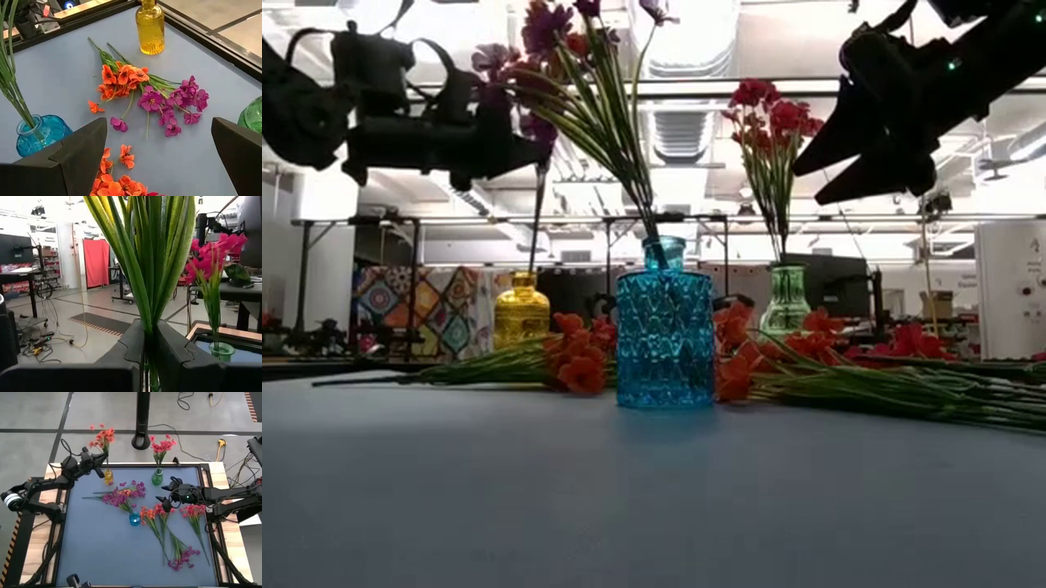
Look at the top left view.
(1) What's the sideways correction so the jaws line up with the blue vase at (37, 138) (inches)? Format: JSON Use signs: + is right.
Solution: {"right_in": -5.6}
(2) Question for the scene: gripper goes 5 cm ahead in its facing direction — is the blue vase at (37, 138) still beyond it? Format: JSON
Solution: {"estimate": true}
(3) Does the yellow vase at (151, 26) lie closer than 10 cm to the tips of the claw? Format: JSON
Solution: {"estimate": false}
